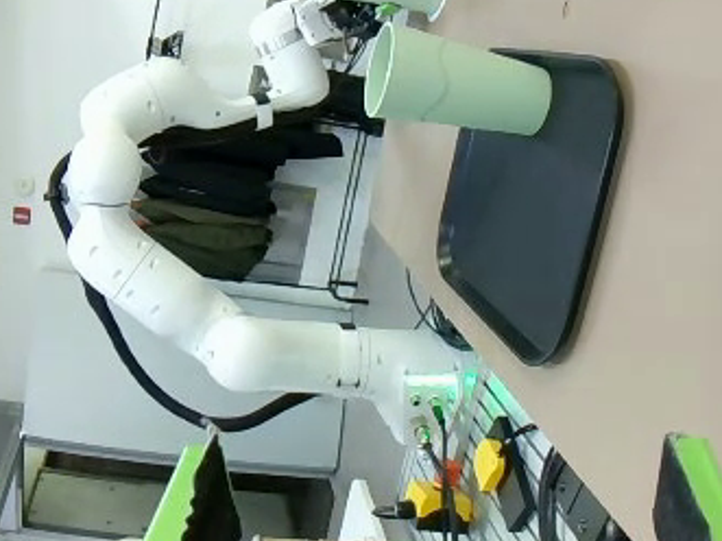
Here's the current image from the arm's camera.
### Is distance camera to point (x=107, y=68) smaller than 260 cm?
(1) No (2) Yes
(1)

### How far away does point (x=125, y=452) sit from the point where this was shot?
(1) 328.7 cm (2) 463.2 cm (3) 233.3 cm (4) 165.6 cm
(2)

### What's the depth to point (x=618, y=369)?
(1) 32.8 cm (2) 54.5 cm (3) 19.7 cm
(2)

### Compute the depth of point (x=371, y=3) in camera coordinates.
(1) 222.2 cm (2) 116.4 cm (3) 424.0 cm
(2)

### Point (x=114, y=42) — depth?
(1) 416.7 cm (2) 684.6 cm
(1)

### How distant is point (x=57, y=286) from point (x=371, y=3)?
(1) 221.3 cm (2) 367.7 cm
(2)

